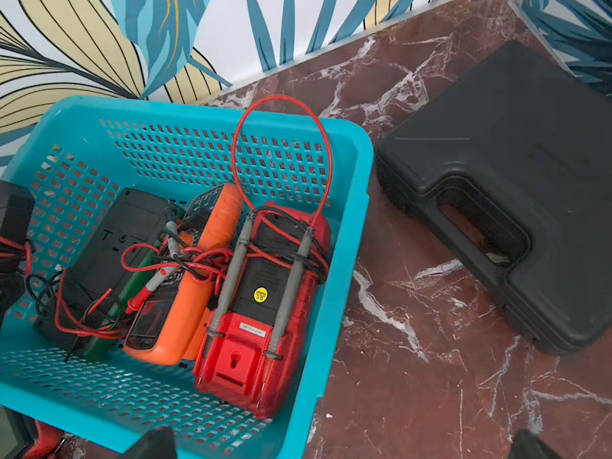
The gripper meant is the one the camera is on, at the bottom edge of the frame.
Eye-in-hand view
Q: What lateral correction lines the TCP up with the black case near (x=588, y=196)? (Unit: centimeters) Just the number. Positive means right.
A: 20.2
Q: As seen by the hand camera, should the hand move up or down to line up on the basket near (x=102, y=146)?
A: up
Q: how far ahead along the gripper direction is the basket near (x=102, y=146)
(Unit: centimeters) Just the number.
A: 33.7
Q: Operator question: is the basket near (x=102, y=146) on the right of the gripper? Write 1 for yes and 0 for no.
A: 0
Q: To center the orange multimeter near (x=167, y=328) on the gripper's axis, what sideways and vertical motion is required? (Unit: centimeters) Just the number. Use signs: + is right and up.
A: -14.0, -9.3
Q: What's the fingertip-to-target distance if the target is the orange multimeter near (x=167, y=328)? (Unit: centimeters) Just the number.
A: 23.6
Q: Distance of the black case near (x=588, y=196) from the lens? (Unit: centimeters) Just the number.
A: 27.8
